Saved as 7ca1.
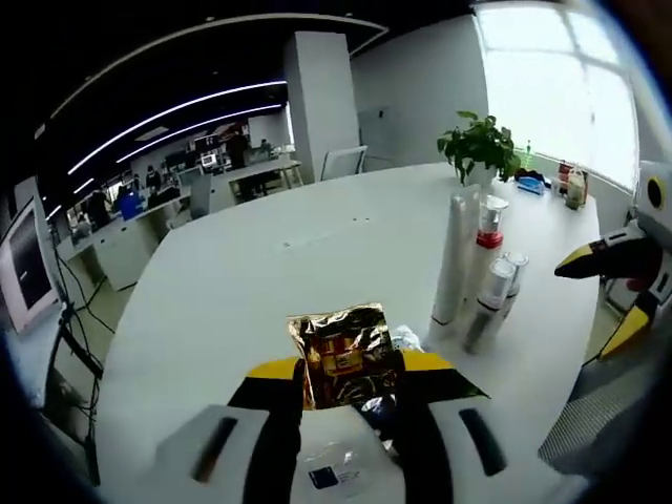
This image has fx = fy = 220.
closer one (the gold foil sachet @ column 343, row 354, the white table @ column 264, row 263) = gold foil sachet
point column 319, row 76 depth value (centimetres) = 216
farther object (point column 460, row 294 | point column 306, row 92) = point column 306, row 92
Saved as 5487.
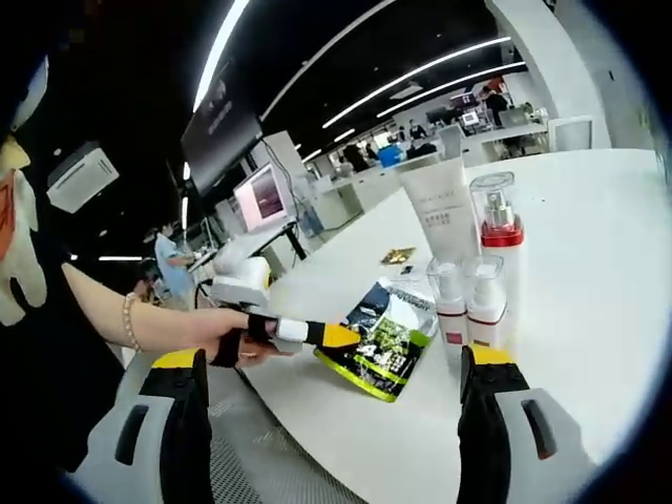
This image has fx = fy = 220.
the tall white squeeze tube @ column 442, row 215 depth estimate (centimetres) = 17
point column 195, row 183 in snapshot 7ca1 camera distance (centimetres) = 174
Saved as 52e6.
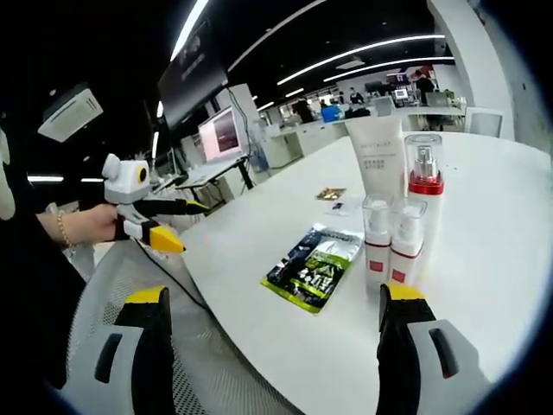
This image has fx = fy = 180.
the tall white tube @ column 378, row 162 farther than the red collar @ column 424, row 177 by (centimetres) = 4
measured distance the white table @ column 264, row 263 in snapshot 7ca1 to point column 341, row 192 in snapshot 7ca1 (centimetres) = 52
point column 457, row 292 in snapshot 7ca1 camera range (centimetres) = 21
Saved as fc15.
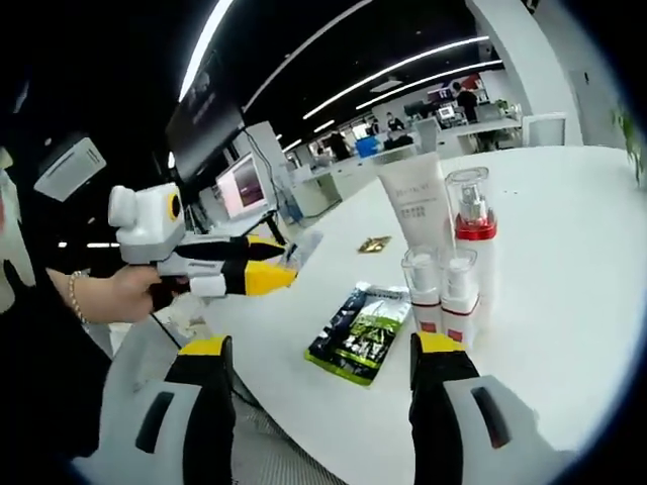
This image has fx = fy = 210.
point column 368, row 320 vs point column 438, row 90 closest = point column 368, row 320
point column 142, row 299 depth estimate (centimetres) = 17
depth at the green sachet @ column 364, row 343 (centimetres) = 24
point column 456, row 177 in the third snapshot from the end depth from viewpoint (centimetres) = 15
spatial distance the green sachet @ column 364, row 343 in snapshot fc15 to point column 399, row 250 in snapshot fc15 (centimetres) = 22
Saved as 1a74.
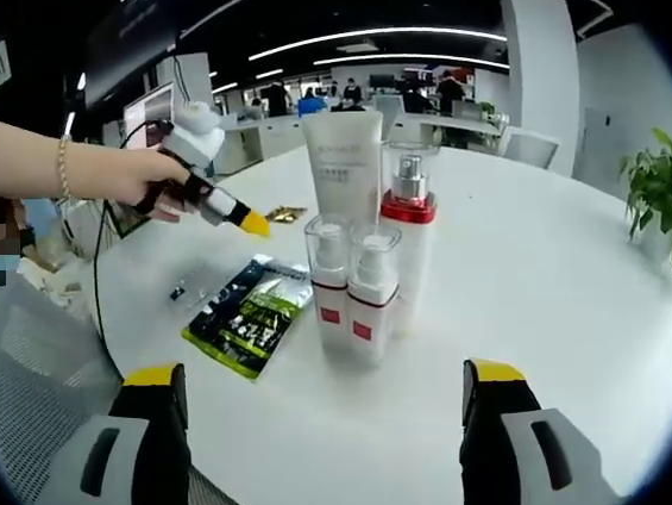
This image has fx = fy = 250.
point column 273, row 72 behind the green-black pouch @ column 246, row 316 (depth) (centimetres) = 409
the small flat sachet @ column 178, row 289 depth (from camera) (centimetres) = 30
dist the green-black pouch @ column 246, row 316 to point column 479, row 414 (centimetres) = 24
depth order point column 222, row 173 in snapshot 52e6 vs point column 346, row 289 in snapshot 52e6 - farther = point column 222, row 173 in snapshot 52e6
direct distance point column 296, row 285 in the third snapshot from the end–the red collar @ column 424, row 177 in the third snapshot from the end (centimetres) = 21
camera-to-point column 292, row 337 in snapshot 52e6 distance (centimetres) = 18
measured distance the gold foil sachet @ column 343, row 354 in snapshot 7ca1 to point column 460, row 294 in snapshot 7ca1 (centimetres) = 16
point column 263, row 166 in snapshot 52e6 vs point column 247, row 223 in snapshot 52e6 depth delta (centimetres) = 356
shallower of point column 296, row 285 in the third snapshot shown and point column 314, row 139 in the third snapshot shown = point column 296, row 285 in the third snapshot shown
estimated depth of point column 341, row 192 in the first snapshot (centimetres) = 88
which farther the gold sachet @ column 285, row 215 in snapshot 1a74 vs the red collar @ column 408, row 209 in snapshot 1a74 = gold sachet
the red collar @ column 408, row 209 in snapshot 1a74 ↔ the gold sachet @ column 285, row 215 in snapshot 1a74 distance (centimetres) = 34
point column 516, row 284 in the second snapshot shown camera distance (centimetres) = 13
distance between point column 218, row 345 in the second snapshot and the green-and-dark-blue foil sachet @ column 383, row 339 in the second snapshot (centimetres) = 20
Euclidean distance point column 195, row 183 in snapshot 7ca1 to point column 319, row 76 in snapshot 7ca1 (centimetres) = 199
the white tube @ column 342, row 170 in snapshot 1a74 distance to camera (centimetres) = 18
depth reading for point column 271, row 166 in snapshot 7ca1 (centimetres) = 246
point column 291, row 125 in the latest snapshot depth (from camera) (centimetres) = 254
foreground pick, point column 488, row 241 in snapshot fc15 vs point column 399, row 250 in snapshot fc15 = point column 488, row 241 in snapshot fc15
